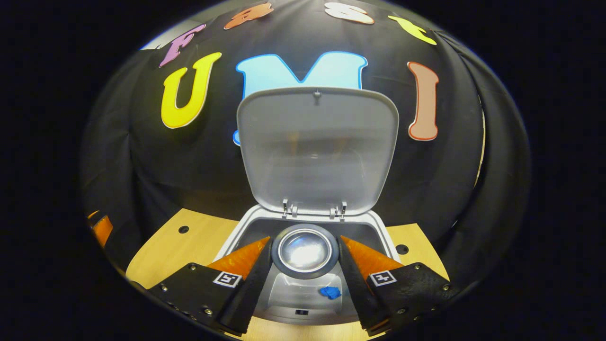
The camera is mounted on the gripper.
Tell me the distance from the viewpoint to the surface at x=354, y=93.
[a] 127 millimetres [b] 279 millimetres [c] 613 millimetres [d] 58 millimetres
a
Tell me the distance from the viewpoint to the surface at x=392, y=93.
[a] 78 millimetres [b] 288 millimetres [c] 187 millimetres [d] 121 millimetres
b
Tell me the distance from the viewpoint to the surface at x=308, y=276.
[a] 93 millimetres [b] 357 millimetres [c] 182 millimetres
a
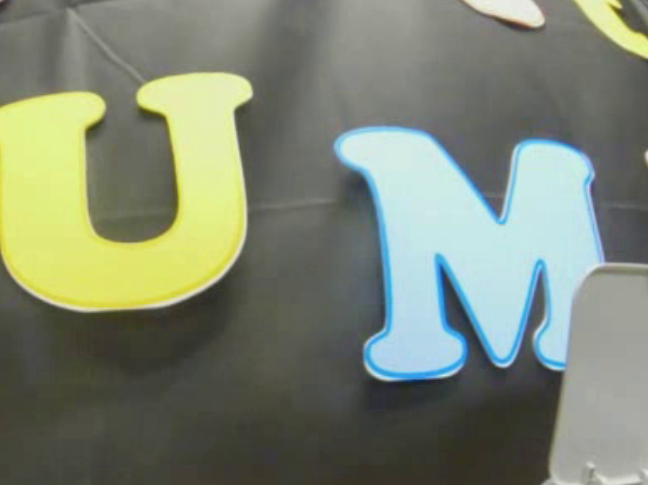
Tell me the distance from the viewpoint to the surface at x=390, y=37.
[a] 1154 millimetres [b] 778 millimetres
b
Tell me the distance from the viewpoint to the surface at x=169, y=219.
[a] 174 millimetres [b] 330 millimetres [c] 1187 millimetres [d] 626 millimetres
d
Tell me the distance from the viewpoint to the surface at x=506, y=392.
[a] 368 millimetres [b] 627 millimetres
b
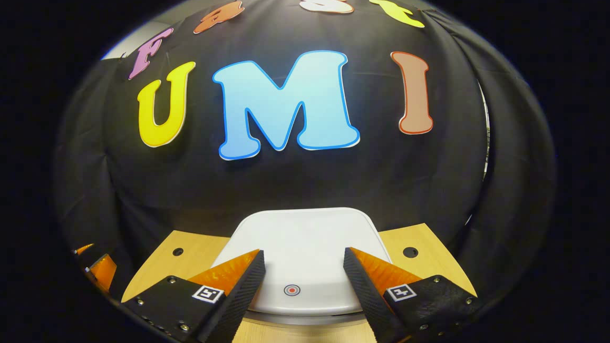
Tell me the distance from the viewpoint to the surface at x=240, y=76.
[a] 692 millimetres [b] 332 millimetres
b
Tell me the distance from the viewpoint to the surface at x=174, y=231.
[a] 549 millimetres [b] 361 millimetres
a
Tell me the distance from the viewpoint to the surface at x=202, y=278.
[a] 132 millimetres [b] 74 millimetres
b
